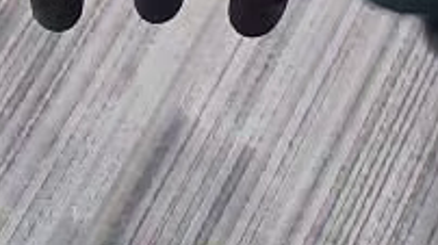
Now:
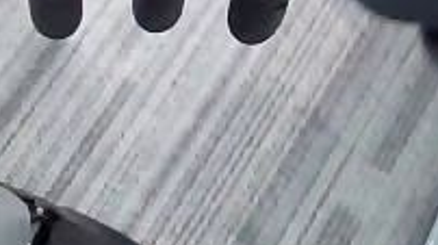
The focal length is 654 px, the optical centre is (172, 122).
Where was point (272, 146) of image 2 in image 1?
[390, 194]
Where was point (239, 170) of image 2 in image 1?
[361, 220]
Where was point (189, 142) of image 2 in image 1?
[311, 198]
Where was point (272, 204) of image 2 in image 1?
out of view
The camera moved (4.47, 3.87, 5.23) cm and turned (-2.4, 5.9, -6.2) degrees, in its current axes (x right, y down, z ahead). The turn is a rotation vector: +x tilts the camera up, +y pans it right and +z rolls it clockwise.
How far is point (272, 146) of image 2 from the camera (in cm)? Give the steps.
In image 1: (390, 194)
Lens distortion: small
Without the rotation = (390, 194) rotated by (2.4, -5.9, 6.2) degrees = (310, 184)
Shift in x = 310 - 272 = 38 px
Pixels from centre = 310 - 172 = 138 px
Depth = (focal length × move right - pixels from centre × move ahead) / shift = (654 × 4.47 - 138 × 5.23) / 38 = (2923.38 - 721.74) / 38 = 2201.64 / 38 = 57.9 cm
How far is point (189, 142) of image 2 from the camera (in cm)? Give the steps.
In image 1: (311, 198)
Lens distortion: small
Without the rotation = (311, 198) rotated by (2.4, -5.9, 6.2) degrees = (234, 180)
Shift in x = 234 - 189 = 45 px
Pixels from centre = 234 - 172 = 62 px
Depth = (focal length × move right - pixels from centre × move ahead) / shift = (654 × 4.47 - 62 × 5.23) / 45 = (2923.38 - 324.26) / 45 = 2599.12 / 45 = 57.8 cm
